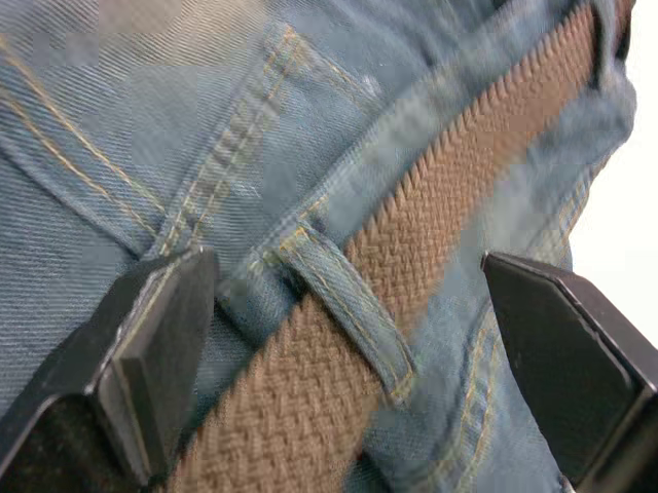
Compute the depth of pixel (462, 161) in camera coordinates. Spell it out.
Thirteen centimetres.
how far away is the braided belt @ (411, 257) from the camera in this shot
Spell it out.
Eleven centimetres.
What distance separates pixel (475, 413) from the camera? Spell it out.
Twelve centimetres.
